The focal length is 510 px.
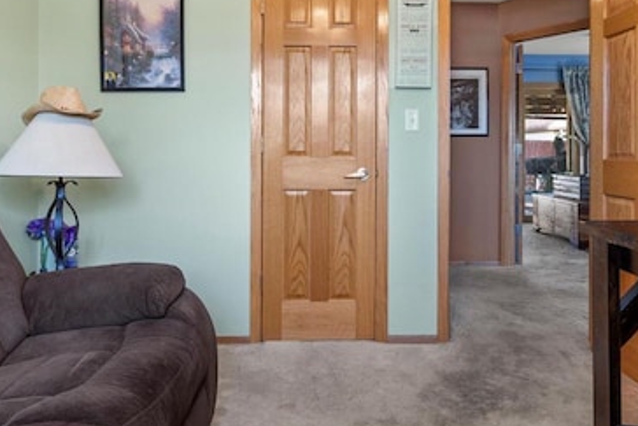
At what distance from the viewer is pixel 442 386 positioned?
2313 mm

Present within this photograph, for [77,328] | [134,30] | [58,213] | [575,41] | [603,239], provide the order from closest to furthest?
1. [603,239]
2. [77,328]
3. [58,213]
4. [134,30]
5. [575,41]

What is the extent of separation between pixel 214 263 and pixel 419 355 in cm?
117

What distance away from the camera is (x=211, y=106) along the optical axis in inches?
106

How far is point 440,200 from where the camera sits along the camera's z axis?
8.94ft

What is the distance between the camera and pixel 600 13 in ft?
7.89

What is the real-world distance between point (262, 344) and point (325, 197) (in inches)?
33.3

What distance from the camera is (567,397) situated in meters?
2.21

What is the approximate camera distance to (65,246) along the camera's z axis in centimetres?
229

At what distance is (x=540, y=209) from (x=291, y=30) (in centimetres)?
503

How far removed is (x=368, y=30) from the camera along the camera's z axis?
263 centimetres

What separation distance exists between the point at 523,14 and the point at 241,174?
3.10 m

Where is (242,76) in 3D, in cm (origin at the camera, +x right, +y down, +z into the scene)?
(-41, -74, 266)

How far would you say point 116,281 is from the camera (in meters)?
1.78

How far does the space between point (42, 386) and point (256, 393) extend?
42.3 inches

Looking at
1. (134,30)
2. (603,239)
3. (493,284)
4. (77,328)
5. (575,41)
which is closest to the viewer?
(603,239)

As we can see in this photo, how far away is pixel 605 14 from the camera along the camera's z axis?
93.2 inches

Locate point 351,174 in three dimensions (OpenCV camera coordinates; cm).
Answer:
(18, -22, 273)

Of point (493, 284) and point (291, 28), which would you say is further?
point (493, 284)

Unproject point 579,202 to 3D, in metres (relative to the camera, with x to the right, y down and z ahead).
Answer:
(2.92, -0.13, 5.60)

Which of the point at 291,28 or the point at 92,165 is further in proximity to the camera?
the point at 291,28

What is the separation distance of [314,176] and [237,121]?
509 millimetres
